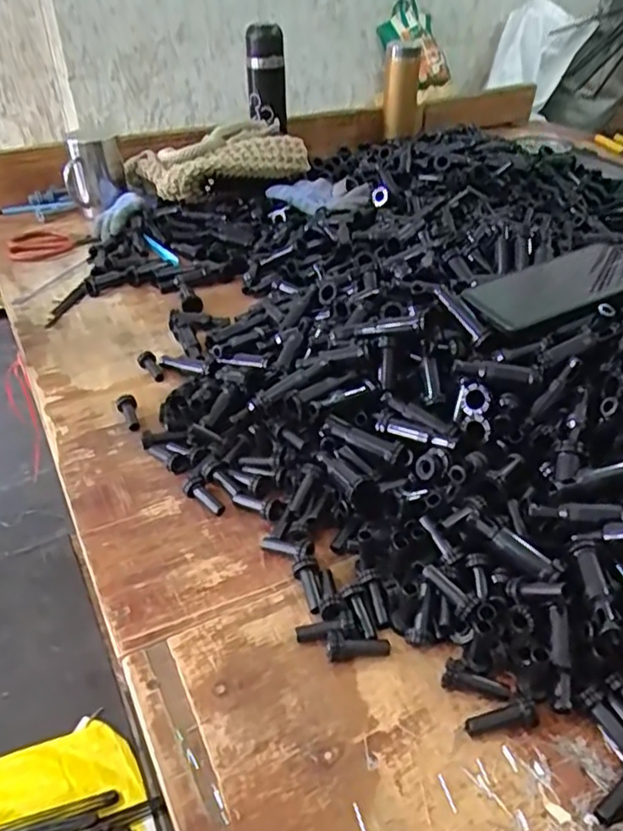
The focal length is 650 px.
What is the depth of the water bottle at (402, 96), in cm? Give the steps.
Opposite edges: (403, 42), (397, 138)
Actual span ≈ 18.6 cm
Apparent span = √((403 − 397)² + (138 − 42)²) = 96 px
Depth = focal length × actual span / apparent span = 650 × 18.6 / 96 = 125.9 cm
